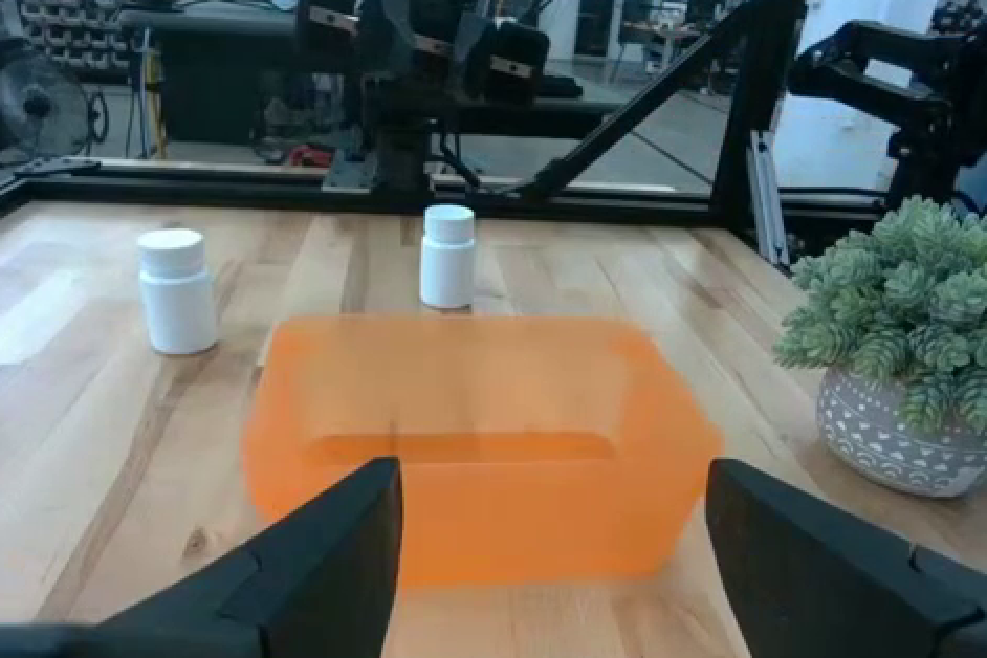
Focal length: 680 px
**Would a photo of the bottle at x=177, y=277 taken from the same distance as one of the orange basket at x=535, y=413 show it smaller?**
Yes

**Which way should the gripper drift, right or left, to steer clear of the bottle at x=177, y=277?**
Right

